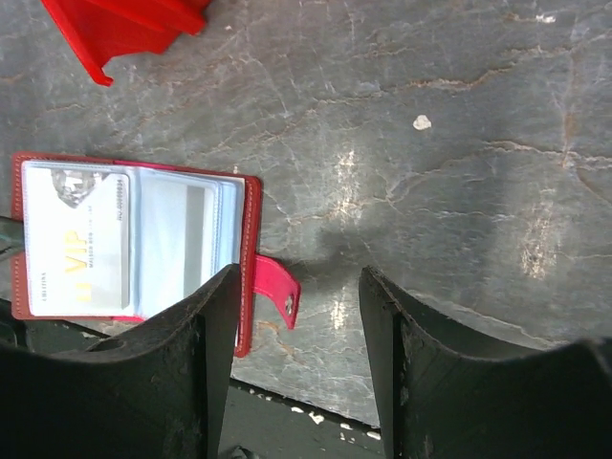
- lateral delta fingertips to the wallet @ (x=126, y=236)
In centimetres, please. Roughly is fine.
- Left: 10 cm.
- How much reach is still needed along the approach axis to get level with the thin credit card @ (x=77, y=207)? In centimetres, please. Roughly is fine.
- 7 cm.
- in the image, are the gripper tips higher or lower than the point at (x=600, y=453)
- Higher.
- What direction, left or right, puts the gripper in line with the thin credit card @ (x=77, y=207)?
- Left.
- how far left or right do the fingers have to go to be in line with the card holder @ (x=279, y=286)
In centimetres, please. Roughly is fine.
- Left: 1 cm.
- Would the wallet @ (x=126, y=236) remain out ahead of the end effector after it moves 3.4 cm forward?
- Yes.
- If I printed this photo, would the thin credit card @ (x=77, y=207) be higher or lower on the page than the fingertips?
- Higher.
